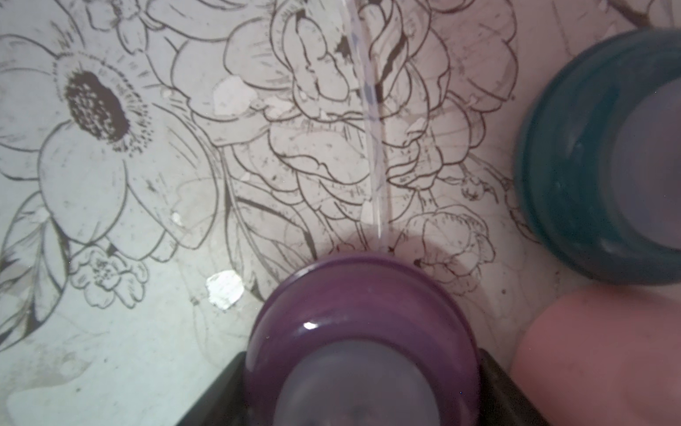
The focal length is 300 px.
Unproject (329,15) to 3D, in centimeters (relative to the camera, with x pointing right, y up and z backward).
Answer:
(-0.3, 5.8, -9.1)

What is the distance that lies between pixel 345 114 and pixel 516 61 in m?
0.057

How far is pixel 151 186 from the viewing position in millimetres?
99

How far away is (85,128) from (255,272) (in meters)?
0.068

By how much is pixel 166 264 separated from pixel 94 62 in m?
0.063

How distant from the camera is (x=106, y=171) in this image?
100 millimetres

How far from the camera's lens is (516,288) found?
0.096m

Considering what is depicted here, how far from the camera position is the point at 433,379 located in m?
0.072

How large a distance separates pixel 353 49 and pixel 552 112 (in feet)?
0.197

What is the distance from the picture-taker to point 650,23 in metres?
0.085

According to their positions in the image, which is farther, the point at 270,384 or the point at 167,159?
the point at 167,159

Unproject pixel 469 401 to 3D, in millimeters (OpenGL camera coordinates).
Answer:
(33, -45, -76)

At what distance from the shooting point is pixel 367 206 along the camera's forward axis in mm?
96

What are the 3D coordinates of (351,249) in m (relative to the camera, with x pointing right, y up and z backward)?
(0.004, -0.011, -0.098)

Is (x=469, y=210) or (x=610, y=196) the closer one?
(x=610, y=196)

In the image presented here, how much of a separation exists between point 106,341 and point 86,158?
56 mm

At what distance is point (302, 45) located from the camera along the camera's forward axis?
92 mm

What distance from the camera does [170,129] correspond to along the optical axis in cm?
9.7

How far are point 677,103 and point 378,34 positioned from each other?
7.7cm

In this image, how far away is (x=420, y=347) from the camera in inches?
2.84
